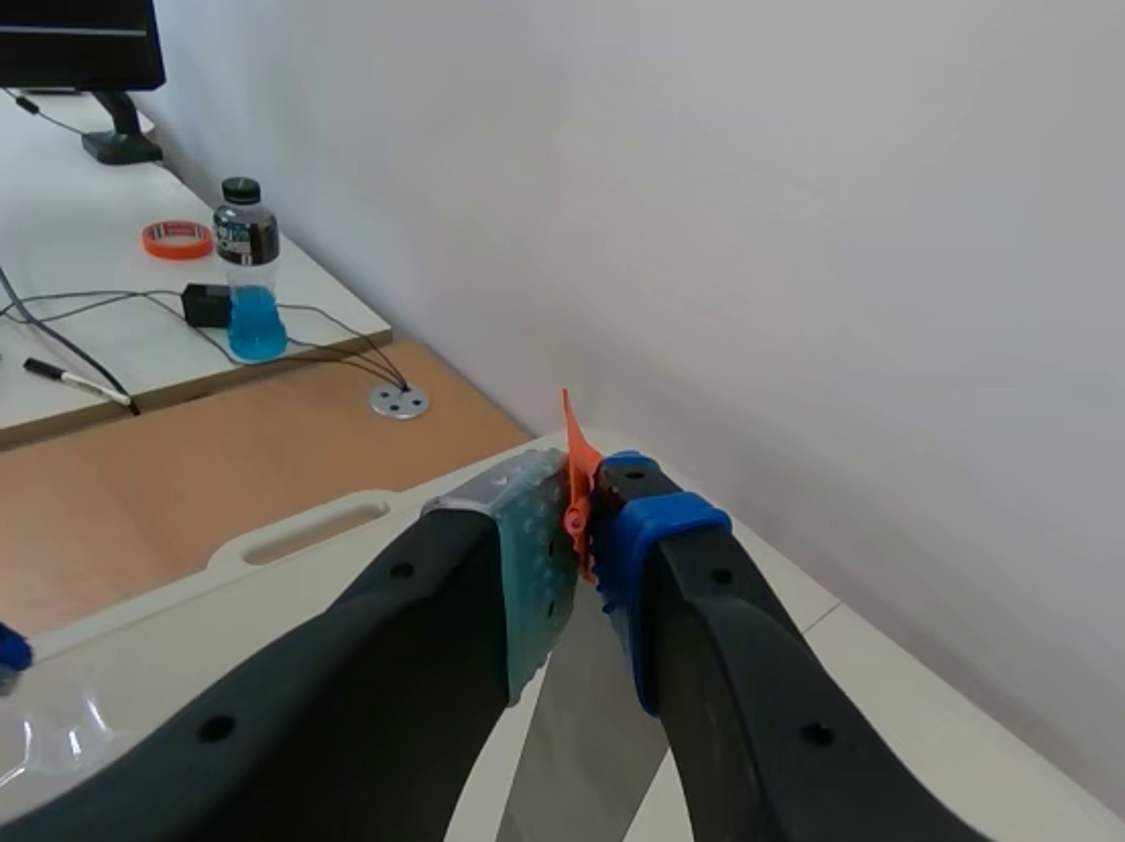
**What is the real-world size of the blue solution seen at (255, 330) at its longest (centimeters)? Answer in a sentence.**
At its longest, the blue solution seen at (255, 330) measures roughly 9.4 centimeters.

